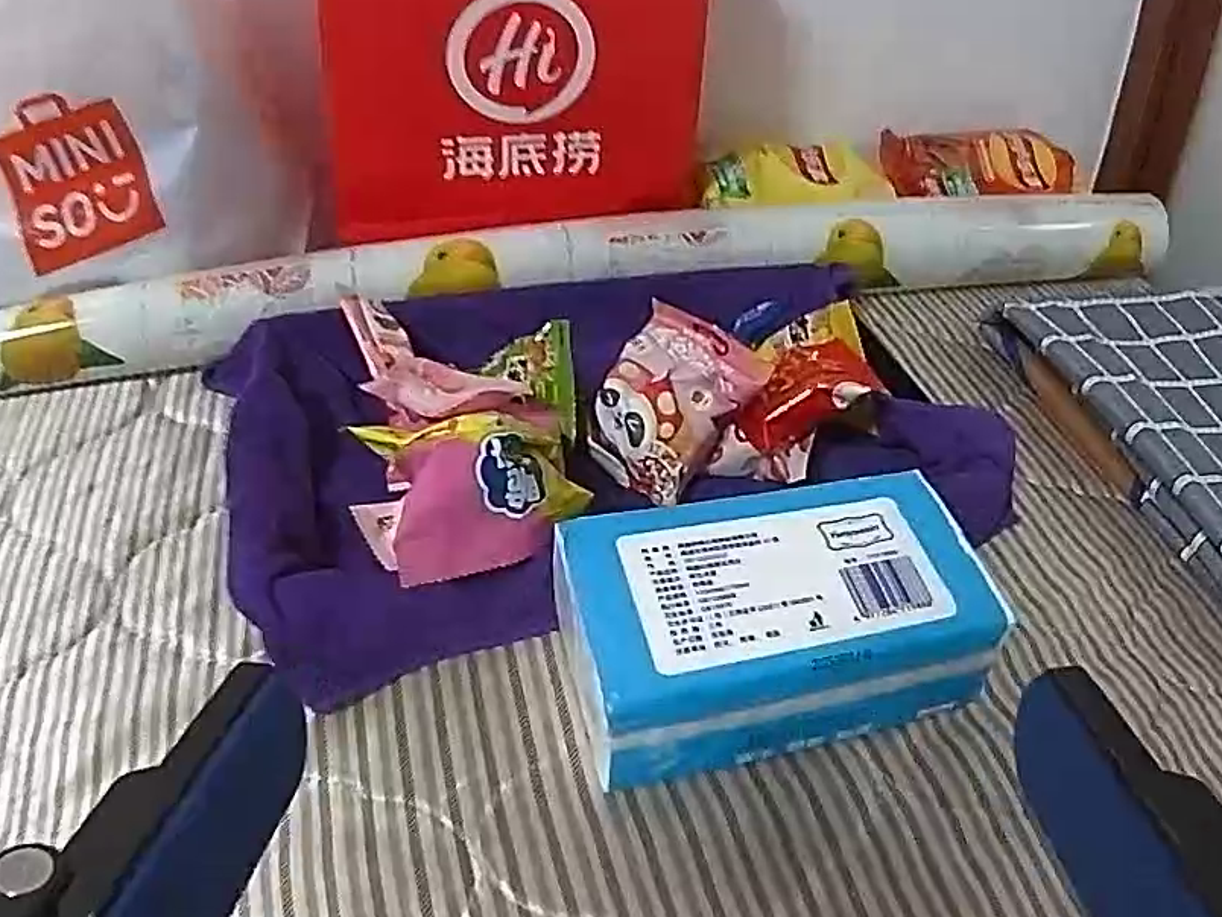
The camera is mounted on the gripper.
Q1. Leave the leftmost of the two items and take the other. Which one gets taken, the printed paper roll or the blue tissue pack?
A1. The blue tissue pack.

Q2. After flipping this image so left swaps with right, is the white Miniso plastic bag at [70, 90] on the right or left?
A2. Right.

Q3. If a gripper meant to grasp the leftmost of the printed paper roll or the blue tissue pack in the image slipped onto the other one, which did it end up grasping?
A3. The blue tissue pack.

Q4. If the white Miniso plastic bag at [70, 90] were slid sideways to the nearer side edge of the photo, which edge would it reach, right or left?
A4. Left.

